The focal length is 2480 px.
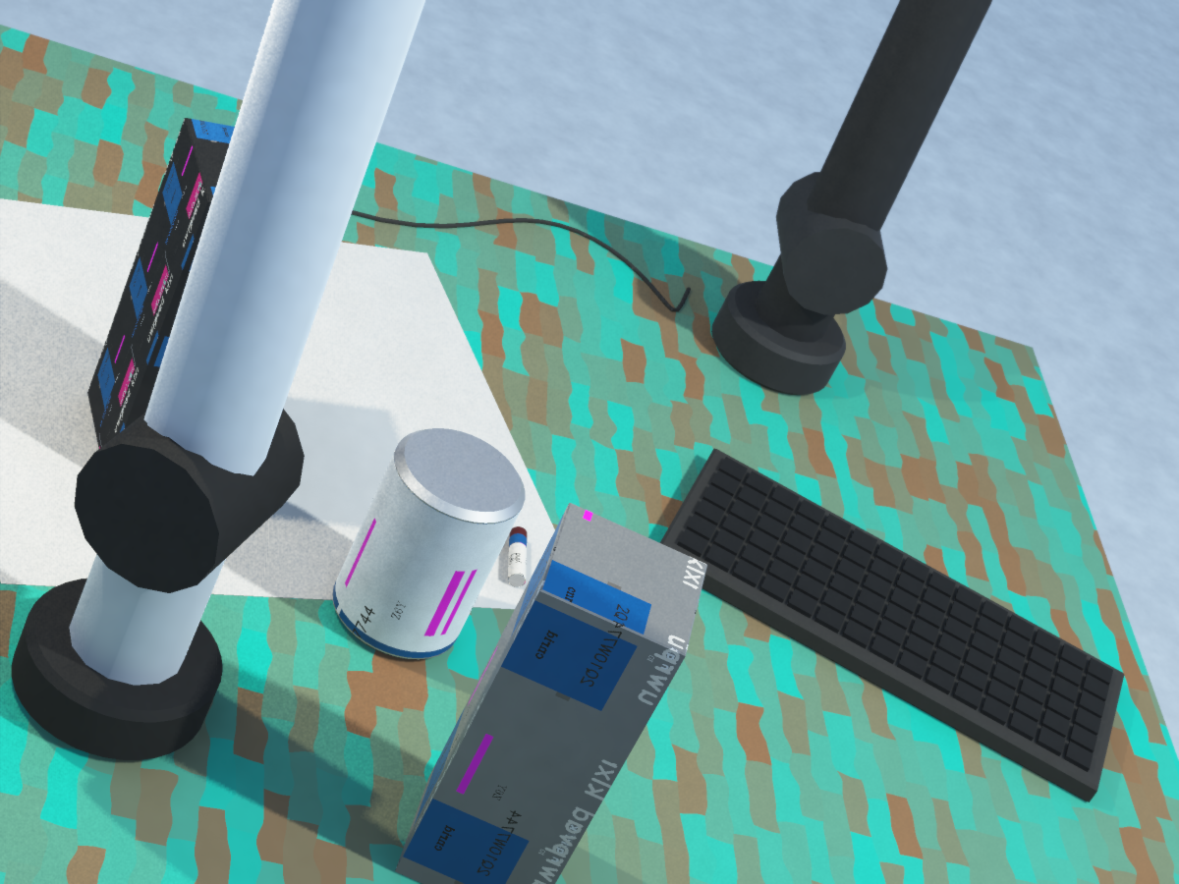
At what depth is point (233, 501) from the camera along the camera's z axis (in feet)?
3.702

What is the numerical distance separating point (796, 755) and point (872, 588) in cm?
16.7

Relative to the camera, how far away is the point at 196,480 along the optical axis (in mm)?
1111

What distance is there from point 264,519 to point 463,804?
0.550 ft

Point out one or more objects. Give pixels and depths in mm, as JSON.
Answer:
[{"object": "box", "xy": [556, 707], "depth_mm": 1150}]

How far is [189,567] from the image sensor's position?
1132 mm

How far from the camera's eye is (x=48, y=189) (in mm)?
1561

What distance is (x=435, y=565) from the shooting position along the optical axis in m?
1.303

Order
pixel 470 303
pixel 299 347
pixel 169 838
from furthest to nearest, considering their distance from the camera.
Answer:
pixel 470 303 > pixel 169 838 > pixel 299 347

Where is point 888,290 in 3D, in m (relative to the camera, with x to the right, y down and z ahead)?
(0.467, -0.237, 3.867)

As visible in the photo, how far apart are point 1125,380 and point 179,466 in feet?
9.911

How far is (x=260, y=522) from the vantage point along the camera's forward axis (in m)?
1.165

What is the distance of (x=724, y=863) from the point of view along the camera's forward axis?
1323 mm

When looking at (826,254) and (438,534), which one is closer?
(438,534)

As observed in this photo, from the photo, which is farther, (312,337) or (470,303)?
(470,303)

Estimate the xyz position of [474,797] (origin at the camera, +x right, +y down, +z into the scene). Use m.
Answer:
(-0.055, 0.170, 1.188)

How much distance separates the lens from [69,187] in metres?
1.571

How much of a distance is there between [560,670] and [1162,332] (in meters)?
3.158
